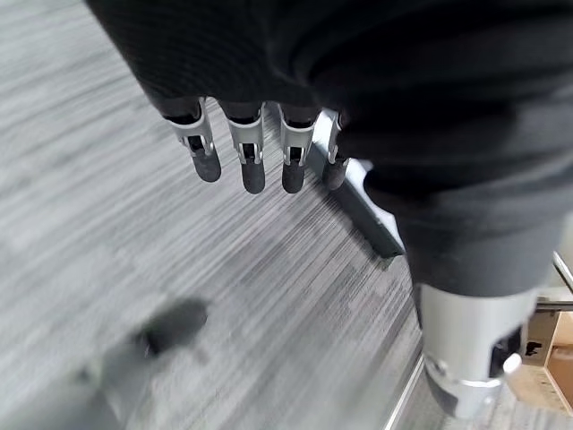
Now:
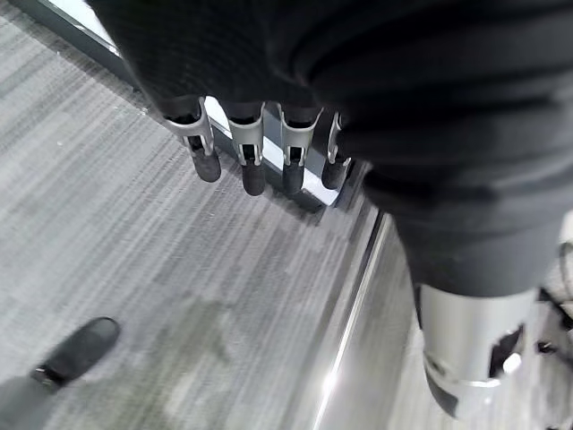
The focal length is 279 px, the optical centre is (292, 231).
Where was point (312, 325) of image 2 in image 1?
[362, 365]
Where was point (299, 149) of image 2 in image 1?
on the gripper
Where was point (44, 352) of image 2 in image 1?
[142, 320]
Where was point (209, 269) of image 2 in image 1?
[287, 285]
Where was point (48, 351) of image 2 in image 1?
[146, 320]
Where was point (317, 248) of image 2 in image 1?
[380, 292]
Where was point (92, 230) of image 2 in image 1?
[205, 225]
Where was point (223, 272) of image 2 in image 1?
[297, 291]
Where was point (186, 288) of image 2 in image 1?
[265, 295]
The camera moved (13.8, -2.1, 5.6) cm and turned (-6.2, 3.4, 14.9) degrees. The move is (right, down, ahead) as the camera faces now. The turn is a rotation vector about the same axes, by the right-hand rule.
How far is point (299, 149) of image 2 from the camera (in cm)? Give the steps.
In image 1: it moves with the camera, so can't triangulate
Estimated depth ≈ 15.9 cm
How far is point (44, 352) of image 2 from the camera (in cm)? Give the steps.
In image 1: (142, 320)
Lens distortion: small
With the camera's turn undone = (142, 320) rotated by (6.2, -3.4, -14.9) degrees = (150, 327)
Shift in x = 150 − 44 = 106 px
Pixels from centre = 150 − 292 = -142 px
Depth = (focal length × move right − pixels from centre × move ahead) ÷ shift = (279 × 13.8 − (-142) × 5.6) ÷ 106 = (3850.2 − (-795.2)) ÷ 106 = 4645.4 ÷ 106 = 43.8 cm
